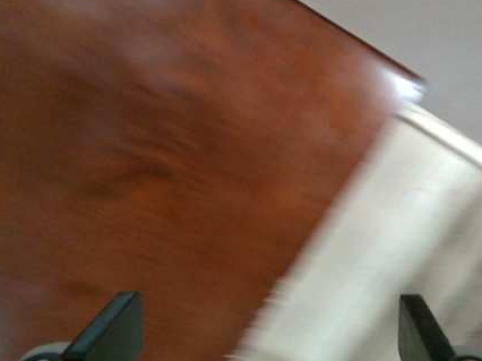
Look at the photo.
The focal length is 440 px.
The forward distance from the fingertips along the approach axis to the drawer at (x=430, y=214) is 32.6 centimeters.
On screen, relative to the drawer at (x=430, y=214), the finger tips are lower.
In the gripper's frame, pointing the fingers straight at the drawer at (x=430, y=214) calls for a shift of 15.9 centimeters right and 3.8 centimeters down.
